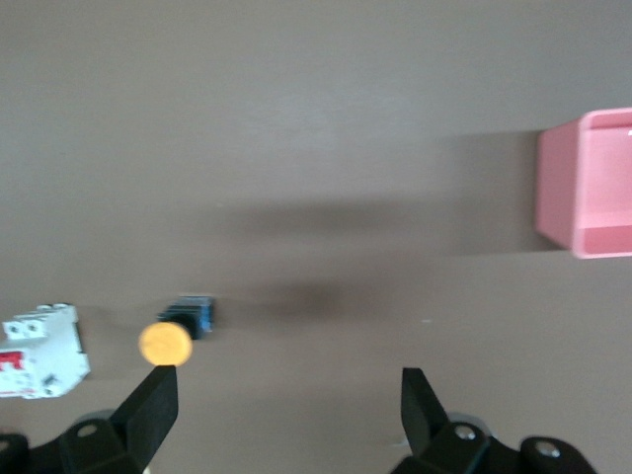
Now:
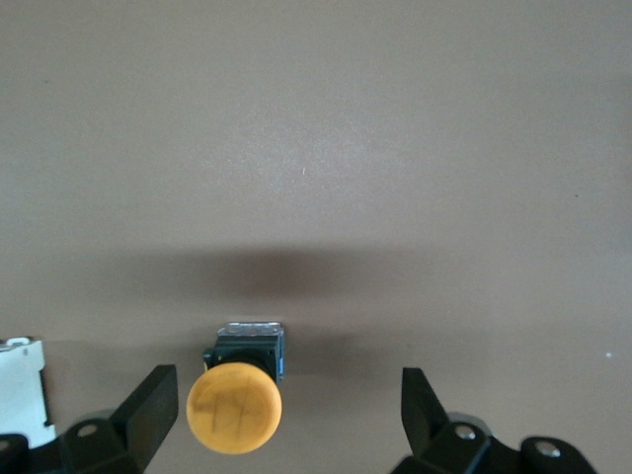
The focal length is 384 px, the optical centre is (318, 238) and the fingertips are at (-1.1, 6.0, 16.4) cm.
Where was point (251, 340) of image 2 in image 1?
[187, 308]
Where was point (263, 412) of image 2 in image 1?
[177, 347]
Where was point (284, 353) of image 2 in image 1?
[211, 315]
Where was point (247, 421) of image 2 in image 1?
[170, 351]
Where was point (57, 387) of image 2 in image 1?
[85, 332]
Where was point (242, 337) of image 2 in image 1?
[182, 306]
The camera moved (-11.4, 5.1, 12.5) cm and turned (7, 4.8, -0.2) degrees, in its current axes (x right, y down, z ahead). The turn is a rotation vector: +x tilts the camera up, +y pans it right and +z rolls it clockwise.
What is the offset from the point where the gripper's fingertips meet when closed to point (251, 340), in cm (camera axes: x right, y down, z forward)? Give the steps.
Match in image 1: (187, 308)
Lens distortion: small
Corrected for the turn = (187, 308) rotated by (-7, -4.8, 0.2) degrees = (145, 361)
Disparity in x = 145 - 251 = -106 px
Pixels from centre = 145 - 318 = -173 px
Depth = (focal length × move right - pixels from centre × move ahead) / disparity = (384 × (-11.4) - (-173) × 12.5) / (-106) = (-4377.6 - (-2162.5)) / (-106) = -2215.1 / (-106) = 20.9 cm
Right of the camera = (x - centre x) × depth / focal length = (251 - 318) × 20.9 / 384 = -3.6 cm
Down from the camera = (y - centre y) × depth / focal length = (340 - 238) × 20.9 / 384 = 5.6 cm
From the fingertips = (right, down, depth) - fingertips = (-3.6, 5.6, 20.9) - (-1.1, 6.0, 16.4) = (-2.5, -0.4, 4.5) cm
Would the fingertips close on that exact spot? no
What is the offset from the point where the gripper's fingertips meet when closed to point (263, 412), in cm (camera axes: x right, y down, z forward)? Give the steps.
Match in image 1: (177, 347)
Lens distortion: small
Corrected for the turn = (177, 347) rotated by (-7, -4.8, 0.2) degrees = (131, 404)
Disparity in x = 131 - 263 = -132 px
Pixels from centre = 131 - 318 = -187 px
Depth = (focal length × move right - pixels from centre × move ahead) / disparity = (384 × (-11.4) - (-187) × 12.5) / (-132) = (-4377.6 - (-2337.5)) / (-132) = -2040.1 / (-132) = 15.5 cm
Right of the camera = (x - centre x) × depth / focal length = (263 - 318) × 15.5 / 384 = -2.2 cm
Down from the camera = (y - centre y) × depth / focal length = (412 - 238) × 15.5 / 384 = 7.0 cm
From the fingertips = (right, down, depth) - fingertips = (-2.2, 7.0, 15.5) - (-1.1, 6.0, 16.4) = (-1.1, 1.0, -0.9) cm
Would the fingertips close on that exact spot? yes
